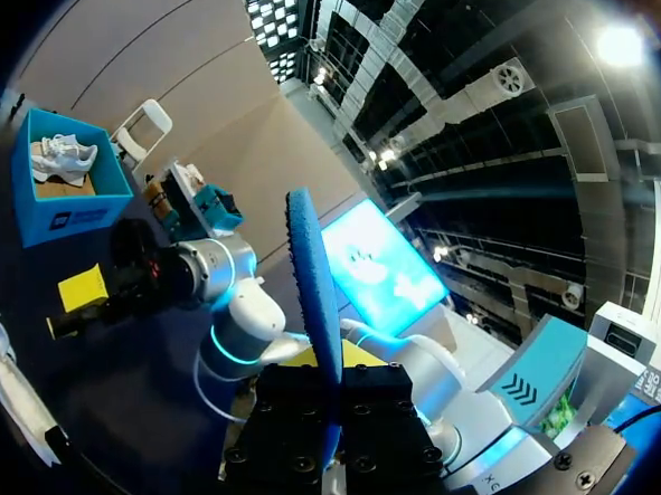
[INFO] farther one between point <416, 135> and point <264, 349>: point <416, 135>
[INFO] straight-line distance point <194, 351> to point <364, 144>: 852 centimeters
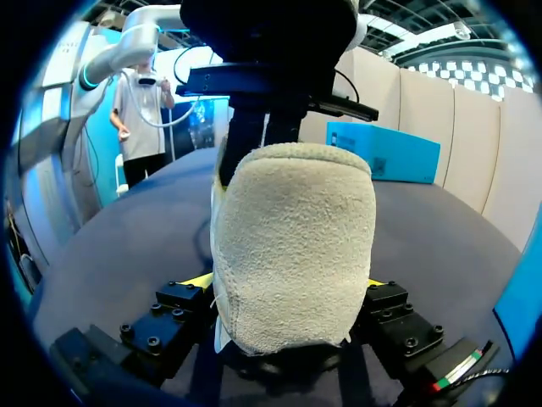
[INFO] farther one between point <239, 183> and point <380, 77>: point <380, 77>
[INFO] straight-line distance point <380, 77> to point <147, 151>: 237 centimeters
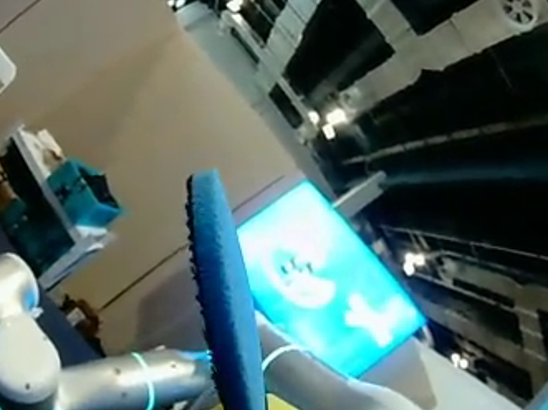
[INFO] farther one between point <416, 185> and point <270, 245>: point <416, 185>
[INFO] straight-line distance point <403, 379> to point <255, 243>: 151 centimeters
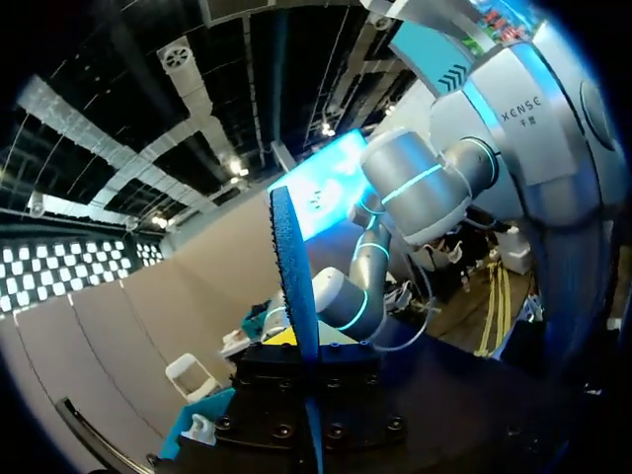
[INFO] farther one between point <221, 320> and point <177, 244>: point <177, 244>
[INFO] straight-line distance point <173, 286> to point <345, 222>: 221 centimeters
